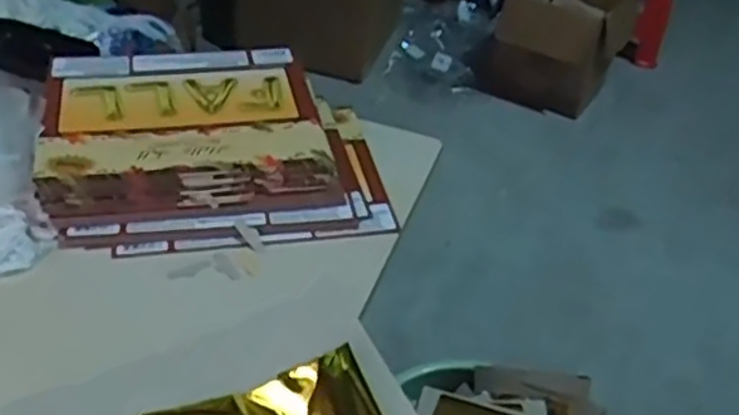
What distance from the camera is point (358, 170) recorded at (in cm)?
57.3

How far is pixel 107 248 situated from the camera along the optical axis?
0.493 m

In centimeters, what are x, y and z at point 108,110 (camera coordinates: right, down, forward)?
(-18.8, -7.0, 55.2)

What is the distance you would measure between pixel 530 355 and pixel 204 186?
140.1 cm

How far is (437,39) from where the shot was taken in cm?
209.9

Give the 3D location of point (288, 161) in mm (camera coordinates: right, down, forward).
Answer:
(-55, -31, 523)

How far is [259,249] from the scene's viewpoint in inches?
19.96

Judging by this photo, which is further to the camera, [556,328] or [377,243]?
[556,328]

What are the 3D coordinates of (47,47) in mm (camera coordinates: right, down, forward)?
(-272, -135, 647)

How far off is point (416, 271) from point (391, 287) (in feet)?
0.218

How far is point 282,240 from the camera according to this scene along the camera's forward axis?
20.13 inches

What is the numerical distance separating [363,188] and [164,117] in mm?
153

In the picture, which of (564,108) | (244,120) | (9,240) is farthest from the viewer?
(564,108)

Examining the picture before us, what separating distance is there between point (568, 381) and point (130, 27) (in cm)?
91.1

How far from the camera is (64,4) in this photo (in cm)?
132.1

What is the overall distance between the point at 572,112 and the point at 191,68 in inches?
70.06

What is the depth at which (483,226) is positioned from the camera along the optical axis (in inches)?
66.66

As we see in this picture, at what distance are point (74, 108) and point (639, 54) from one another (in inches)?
98.06

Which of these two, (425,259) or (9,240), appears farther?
(425,259)

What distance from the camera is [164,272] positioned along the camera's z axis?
482 millimetres

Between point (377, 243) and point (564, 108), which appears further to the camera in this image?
point (564, 108)

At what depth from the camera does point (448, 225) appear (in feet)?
5.438

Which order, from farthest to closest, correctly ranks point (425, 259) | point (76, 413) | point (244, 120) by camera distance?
point (425, 259) > point (244, 120) > point (76, 413)
